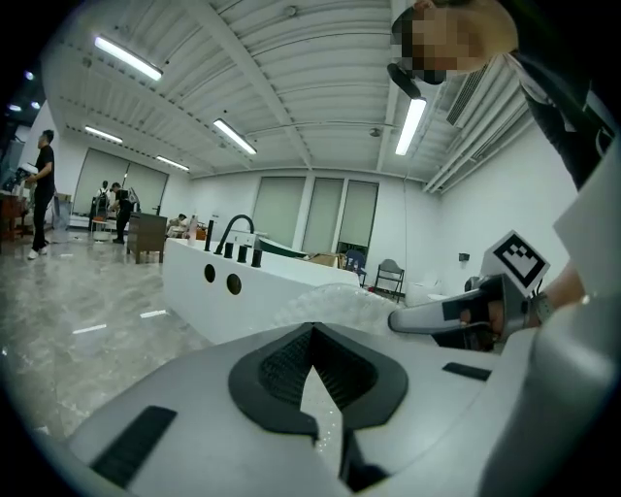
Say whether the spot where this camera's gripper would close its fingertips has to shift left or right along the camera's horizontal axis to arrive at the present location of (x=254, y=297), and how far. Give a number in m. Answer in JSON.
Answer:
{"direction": "left", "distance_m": 0.268}

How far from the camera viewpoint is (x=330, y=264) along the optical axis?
2080 millimetres

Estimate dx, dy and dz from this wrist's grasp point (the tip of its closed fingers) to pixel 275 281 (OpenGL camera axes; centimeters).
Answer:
(-15.8, -8.3, -50.6)

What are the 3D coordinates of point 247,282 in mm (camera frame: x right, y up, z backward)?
(-296, -156, -663)

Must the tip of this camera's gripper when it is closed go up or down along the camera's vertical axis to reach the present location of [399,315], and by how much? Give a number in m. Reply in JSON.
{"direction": "down", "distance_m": 0.021}

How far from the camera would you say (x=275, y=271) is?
2.253 ft

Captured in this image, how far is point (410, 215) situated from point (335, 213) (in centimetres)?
188.1

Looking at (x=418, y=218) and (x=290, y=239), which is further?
(x=290, y=239)

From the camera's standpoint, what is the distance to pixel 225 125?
1.996 m

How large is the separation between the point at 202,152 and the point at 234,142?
151.3 centimetres

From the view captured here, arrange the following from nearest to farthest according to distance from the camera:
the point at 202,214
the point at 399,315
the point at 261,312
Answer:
the point at 399,315, the point at 261,312, the point at 202,214

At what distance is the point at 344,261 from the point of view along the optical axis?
2.717 meters

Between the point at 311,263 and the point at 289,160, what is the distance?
365.4 cm

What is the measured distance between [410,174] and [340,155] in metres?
1.757

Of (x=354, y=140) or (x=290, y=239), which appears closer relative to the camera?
(x=354, y=140)

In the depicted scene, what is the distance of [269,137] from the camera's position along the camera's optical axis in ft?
9.228

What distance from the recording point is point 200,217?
4.898 metres

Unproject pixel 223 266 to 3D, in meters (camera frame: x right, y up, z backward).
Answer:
(-0.460, -0.085, -0.715)

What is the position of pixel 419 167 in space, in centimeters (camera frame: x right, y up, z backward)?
(251.2, 190.6, -262.0)

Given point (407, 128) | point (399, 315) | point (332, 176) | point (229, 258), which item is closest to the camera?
point (399, 315)

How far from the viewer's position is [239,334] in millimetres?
687

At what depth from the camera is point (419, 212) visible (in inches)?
116.68

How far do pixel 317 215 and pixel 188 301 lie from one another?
3483mm

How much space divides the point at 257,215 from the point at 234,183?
159.1 cm

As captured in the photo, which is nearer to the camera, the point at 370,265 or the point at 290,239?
the point at 370,265

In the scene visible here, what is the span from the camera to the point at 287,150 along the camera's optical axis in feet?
10.862

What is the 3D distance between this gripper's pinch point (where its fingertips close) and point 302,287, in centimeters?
48.0
